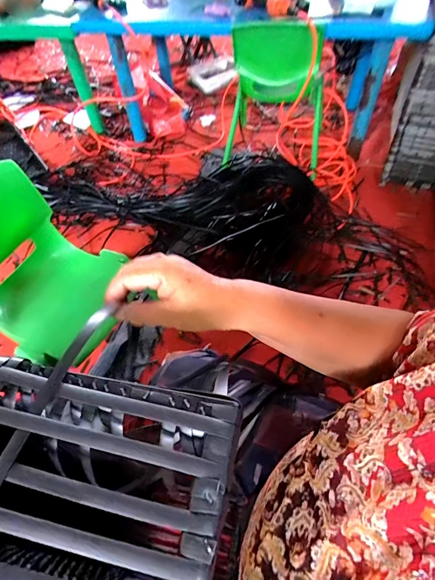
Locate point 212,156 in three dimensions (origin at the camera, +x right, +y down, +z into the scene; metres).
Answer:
(-0.021, -0.565, 1.444)

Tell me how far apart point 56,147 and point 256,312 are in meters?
1.57

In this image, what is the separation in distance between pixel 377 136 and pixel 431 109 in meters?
0.28

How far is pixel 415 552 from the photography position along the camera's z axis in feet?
0.63

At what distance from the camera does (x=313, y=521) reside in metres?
0.27

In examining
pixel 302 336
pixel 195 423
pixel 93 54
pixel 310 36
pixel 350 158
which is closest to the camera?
pixel 195 423

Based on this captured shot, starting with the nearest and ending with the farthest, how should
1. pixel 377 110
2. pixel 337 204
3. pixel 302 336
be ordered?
pixel 302 336, pixel 337 204, pixel 377 110

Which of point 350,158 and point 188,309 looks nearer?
point 188,309

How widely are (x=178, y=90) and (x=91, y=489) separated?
2.17 metres

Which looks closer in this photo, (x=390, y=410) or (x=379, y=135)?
(x=390, y=410)

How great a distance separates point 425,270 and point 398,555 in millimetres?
1042

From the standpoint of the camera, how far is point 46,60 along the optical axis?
6.841ft

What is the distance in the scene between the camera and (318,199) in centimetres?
127.3

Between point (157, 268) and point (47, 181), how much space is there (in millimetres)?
1410

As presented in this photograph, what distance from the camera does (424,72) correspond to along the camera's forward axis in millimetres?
1051

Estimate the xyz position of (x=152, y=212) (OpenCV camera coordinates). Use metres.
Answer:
(-0.237, -0.281, 1.236)

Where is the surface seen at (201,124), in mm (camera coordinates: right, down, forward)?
(-75, -783, 1610)

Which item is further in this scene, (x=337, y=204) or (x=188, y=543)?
(x=337, y=204)

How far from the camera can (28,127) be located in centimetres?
163.8

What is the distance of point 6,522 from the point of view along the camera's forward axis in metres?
0.17

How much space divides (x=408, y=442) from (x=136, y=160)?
4.866ft

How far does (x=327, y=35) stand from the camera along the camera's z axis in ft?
4.04

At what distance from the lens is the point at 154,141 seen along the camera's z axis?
1516 mm
